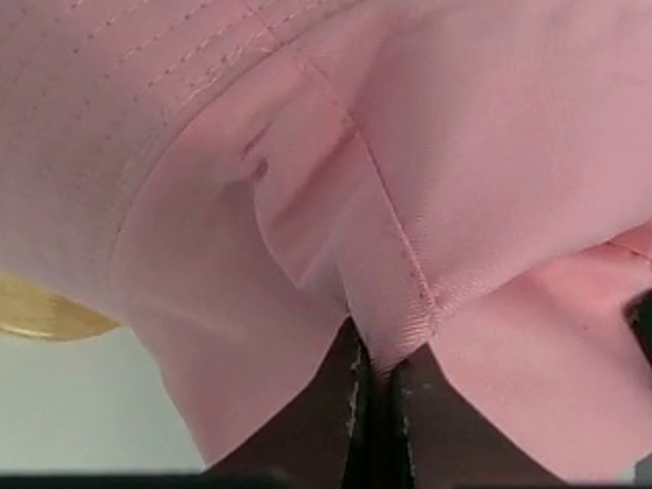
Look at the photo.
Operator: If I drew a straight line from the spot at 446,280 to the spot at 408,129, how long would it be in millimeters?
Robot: about 30mm
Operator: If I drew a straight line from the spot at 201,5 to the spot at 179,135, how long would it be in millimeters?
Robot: about 25mm
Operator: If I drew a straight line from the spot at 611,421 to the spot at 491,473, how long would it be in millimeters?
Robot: about 155mm
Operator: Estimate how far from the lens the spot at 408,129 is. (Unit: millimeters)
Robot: about 146mm
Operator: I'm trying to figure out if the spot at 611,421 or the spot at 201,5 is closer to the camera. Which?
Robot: the spot at 201,5
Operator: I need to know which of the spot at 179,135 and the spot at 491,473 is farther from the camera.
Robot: the spot at 179,135
